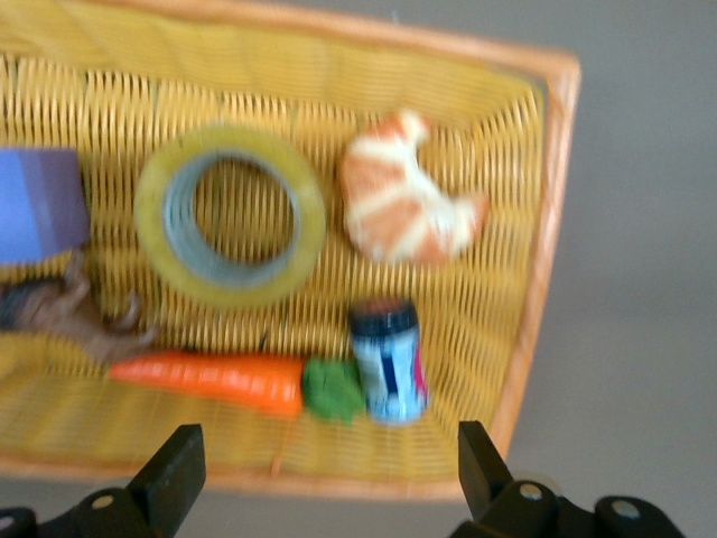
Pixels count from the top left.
[request] how far sideways is the tape located at <197, 271> from the tool tip
I need it in millimetres. Answer in JSON. Positive means right.
[reply] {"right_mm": -90}
[request] Could you estimate how far the yellow basket located at <105, 79> is from the camera (millimetres)? Answer in JSON.
[reply] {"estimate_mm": 273}
[request] Do you know how far the fingertips are from the croissant located at <399, 219> (millimetres)? Answer in JSON.
[reply] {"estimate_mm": 136}
[request] Compute the x-y correction (end-effector frame, no approach) needed to point the gripper at the yellow basket located at <105, 79>. I need it in millimetres. Answer in JSON. Use signs: + is right and down.
[reply] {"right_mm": -150, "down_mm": -168}
